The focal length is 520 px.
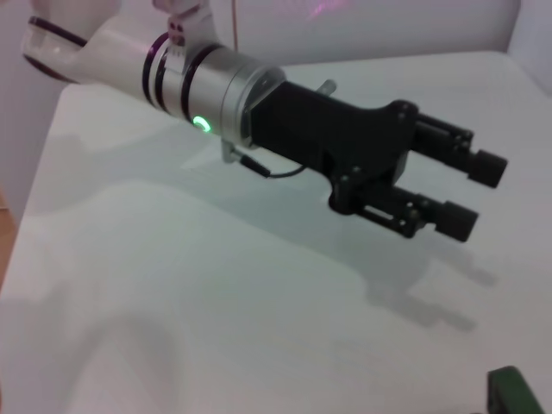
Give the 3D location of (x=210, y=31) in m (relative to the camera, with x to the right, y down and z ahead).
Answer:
(-0.048, -0.117, 0.348)

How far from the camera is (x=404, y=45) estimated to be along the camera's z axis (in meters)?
0.735

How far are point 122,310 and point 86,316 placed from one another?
1.09 inches

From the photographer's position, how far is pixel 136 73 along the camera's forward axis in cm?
35.4

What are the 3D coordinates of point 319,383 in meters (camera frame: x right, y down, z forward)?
(0.027, 0.126, 0.376)

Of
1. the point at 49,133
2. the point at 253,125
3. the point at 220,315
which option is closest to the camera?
the point at 253,125

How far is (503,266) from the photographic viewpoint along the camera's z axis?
46.5 cm

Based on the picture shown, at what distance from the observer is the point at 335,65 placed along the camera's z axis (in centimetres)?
72.7

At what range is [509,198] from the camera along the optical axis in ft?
1.741

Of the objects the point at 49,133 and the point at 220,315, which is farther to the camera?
the point at 49,133

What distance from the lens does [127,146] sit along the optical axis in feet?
1.911

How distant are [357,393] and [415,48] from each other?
1.741 feet

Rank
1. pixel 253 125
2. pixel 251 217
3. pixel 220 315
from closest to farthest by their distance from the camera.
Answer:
pixel 253 125
pixel 220 315
pixel 251 217

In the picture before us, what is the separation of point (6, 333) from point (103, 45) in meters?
0.232

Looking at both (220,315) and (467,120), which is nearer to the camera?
(220,315)

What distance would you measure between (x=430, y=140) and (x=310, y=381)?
0.189 m

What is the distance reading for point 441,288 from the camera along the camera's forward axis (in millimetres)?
445

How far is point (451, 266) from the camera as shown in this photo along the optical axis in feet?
1.524

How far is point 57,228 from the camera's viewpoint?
1.603 ft

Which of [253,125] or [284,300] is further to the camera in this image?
[284,300]

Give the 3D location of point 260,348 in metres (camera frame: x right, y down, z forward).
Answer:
(-0.017, 0.106, 0.396)

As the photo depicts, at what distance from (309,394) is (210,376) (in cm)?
7.2

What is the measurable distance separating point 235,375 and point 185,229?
15.9cm
